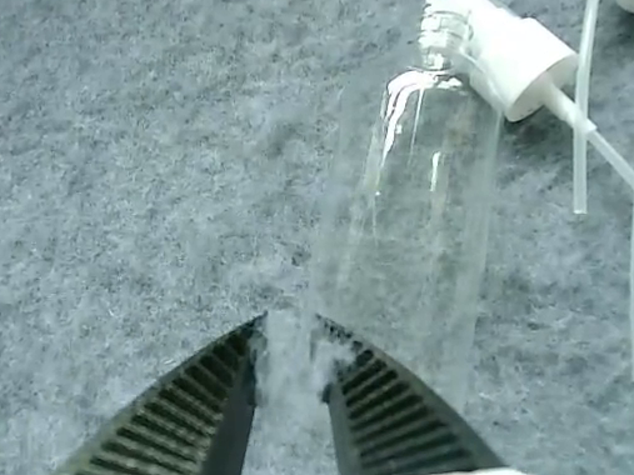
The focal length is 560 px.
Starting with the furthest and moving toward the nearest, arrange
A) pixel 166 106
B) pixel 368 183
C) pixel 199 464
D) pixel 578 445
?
pixel 166 106 > pixel 368 183 > pixel 578 445 > pixel 199 464

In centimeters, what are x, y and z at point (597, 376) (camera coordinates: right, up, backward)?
(7.1, -3.5, -14.7)

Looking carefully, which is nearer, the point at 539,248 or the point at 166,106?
the point at 539,248

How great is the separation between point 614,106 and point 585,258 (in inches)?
1.74

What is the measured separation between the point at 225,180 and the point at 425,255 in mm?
67

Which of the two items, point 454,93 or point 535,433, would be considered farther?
point 454,93

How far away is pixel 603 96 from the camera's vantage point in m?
0.165

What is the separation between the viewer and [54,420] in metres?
0.173

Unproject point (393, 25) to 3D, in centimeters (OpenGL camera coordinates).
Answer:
(2.4, 6.7, -18.3)

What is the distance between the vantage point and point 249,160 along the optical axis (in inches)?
7.14

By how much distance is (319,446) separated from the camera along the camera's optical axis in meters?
0.155

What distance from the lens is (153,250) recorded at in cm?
18.0

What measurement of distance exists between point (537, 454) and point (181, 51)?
166mm

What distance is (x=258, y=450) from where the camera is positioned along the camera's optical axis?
6.23 inches

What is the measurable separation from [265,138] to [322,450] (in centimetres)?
9.7

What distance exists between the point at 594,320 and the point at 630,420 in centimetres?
2.5

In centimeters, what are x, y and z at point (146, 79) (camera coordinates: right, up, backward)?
(-6.0, 5.6, -19.8)

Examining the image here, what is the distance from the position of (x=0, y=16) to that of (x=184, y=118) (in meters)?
0.098

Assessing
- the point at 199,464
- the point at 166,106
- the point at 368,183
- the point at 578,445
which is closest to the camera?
the point at 199,464

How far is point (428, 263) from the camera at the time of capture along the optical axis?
0.532 feet

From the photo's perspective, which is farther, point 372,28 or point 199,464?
point 372,28

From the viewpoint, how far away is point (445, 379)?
15.4 centimetres

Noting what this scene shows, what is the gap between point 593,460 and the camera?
14.2 centimetres
